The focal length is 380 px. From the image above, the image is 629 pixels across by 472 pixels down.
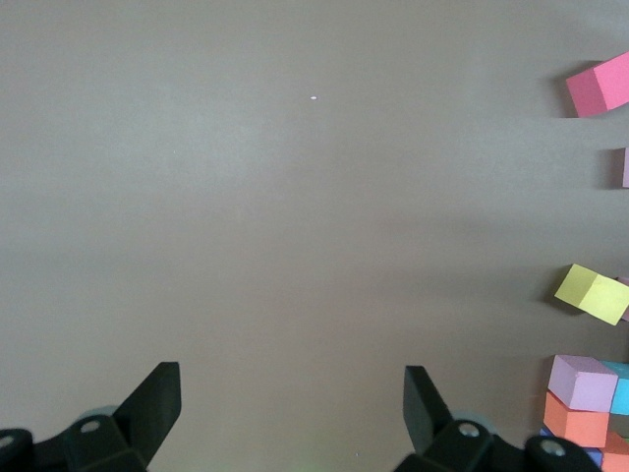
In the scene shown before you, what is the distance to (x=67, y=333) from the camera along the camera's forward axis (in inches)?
26.23

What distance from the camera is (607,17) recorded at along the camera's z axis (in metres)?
0.54

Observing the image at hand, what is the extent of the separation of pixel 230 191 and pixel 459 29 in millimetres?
420

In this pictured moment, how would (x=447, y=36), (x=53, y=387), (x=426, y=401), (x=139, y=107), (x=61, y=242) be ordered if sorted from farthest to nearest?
1. (x=53, y=387)
2. (x=61, y=242)
3. (x=139, y=107)
4. (x=447, y=36)
5. (x=426, y=401)

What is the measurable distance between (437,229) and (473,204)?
0.07 meters

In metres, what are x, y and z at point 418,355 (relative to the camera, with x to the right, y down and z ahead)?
(0.170, 0.194, 0.642)

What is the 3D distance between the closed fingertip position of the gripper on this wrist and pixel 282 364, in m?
0.52

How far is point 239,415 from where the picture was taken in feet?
2.22

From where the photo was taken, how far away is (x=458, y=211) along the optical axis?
1.962 ft

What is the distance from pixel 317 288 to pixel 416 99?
0.33 meters

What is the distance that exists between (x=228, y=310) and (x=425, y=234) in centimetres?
34.8

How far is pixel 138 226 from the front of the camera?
0.63 m

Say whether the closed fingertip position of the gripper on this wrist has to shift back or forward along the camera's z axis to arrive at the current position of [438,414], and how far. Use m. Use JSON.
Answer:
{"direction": "back", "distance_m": 0.049}

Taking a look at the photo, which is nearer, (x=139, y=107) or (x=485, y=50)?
(x=485, y=50)

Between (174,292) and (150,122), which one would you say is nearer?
(150,122)

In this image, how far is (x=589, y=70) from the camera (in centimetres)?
50.7

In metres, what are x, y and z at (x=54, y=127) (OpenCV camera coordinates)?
(-0.421, -0.181, 0.604)

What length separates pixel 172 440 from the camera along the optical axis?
0.69 meters

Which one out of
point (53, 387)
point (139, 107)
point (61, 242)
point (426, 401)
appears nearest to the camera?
point (426, 401)

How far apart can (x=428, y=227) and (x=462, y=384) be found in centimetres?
28.0

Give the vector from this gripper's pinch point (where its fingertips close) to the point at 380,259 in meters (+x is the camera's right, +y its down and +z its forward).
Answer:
(0.113, -0.032, 0.453)

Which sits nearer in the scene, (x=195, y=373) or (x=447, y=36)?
(x=447, y=36)

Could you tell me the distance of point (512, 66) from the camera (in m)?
0.56

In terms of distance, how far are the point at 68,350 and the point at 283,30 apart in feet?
2.14

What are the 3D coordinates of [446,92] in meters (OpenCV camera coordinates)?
(0.194, -0.221, 0.569)

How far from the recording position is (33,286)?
25.73 inches

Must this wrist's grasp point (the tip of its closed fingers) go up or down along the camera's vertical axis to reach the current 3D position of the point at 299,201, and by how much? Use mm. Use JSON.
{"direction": "up", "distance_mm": 125}
